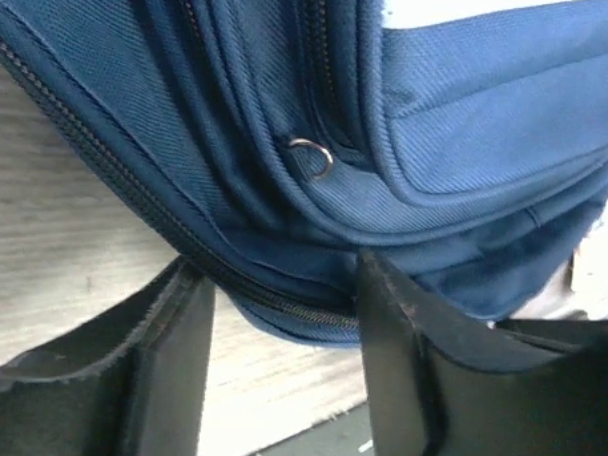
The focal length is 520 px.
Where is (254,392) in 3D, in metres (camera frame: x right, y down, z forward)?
(-0.021, 0.070, 0.224)

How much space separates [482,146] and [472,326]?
2.16 inches

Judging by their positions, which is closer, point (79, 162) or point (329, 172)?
point (329, 172)

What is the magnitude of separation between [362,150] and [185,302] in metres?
0.049

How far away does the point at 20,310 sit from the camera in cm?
14.4

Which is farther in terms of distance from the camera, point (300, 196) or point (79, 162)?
point (79, 162)

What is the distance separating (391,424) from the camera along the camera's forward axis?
0.101m

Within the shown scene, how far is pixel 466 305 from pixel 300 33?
0.115 meters

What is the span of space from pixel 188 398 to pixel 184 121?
0.060 meters

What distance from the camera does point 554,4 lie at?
120 mm

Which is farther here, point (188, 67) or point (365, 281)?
point (365, 281)

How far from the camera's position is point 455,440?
0.212ft

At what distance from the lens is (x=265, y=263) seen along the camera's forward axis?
13.1cm

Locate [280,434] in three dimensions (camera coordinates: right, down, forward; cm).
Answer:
(-1.1, 9.5, 24.6)

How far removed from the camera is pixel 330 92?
10.5 centimetres

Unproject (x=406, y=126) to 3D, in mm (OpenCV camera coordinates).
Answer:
(22, -22, 110)

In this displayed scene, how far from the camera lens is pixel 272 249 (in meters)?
0.133

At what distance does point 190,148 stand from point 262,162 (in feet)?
0.054

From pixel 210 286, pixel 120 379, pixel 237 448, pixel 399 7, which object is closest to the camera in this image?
pixel 120 379

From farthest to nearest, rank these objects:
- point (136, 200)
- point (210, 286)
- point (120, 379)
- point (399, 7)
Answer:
1. point (210, 286)
2. point (136, 200)
3. point (399, 7)
4. point (120, 379)

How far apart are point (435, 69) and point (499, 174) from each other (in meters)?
0.044

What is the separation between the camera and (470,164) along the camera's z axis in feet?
0.423

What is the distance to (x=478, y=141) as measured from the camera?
0.419ft
